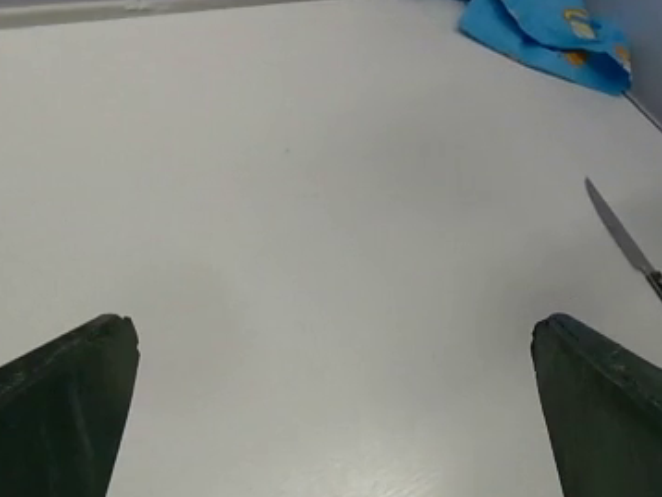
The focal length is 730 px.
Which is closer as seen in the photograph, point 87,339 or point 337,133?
point 87,339

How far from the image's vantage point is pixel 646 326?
0.598 meters

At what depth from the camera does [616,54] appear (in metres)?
0.825

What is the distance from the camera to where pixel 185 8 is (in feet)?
2.305

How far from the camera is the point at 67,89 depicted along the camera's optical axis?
1.924 ft

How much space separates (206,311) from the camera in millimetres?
489

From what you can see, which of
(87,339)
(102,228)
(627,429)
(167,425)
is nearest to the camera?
(627,429)

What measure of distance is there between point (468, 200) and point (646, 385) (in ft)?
1.793

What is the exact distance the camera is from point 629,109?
2.671ft

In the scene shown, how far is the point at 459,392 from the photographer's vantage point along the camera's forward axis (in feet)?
1.652

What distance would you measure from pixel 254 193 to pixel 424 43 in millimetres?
318

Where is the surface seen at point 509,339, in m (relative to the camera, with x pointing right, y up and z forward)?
(0.136, -0.069, 0.547)

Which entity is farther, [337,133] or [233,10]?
[233,10]

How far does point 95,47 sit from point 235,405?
1.155 feet

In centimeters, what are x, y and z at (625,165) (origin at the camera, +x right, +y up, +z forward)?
(30.8, 8.7, 74.0)

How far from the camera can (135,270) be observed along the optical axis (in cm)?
49.4

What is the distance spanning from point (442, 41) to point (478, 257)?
1.012 feet

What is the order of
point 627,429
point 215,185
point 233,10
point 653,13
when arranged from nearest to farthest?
point 627,429, point 215,185, point 233,10, point 653,13

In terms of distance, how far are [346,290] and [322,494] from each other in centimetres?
15.3

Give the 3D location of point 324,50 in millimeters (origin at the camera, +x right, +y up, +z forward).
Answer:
(-6, 196, 716)

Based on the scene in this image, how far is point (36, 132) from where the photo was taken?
549mm

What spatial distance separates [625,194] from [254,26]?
40.4cm
